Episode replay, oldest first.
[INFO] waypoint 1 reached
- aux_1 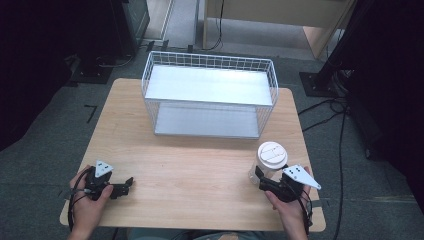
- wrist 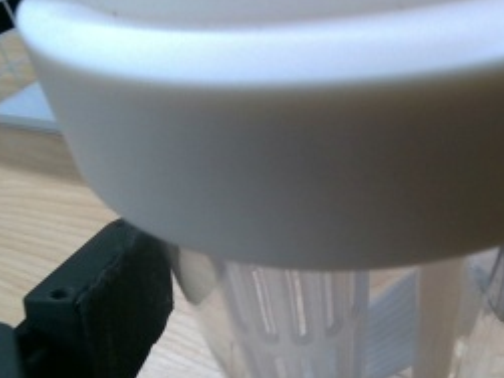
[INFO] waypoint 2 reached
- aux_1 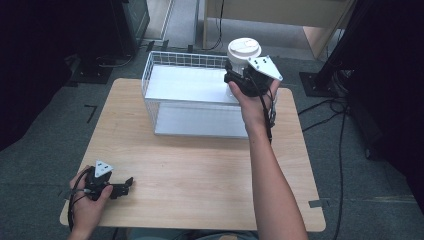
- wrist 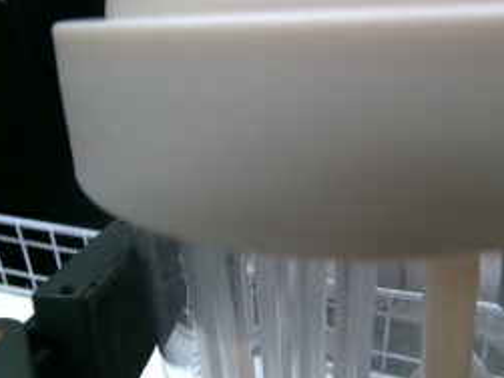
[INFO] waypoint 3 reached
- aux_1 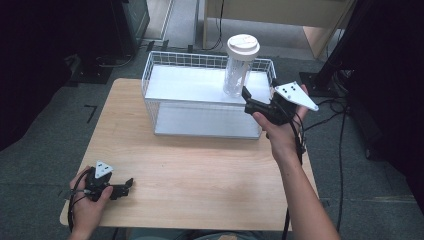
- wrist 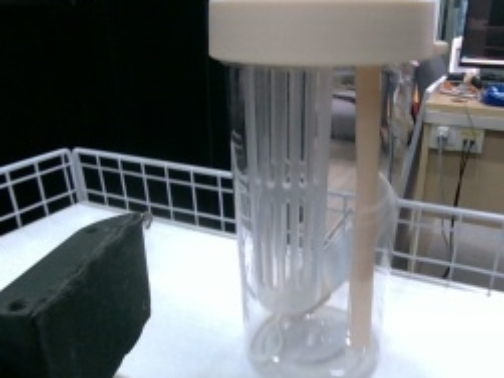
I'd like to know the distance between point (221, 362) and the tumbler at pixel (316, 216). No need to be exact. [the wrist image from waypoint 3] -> 10 cm.
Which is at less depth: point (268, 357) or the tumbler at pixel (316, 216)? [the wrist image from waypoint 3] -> The tumbler at pixel (316, 216).
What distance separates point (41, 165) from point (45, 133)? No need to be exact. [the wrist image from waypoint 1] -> 5 cm.
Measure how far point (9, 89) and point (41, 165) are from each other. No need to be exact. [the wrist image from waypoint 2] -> 22 cm.
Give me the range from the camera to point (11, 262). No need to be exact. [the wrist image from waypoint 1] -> 27 cm.
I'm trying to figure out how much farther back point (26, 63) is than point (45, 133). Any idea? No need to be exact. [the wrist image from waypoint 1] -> 14 cm.
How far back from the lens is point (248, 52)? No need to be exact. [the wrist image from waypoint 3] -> 15 cm.
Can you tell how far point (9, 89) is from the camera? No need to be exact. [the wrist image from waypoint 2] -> 122 cm.
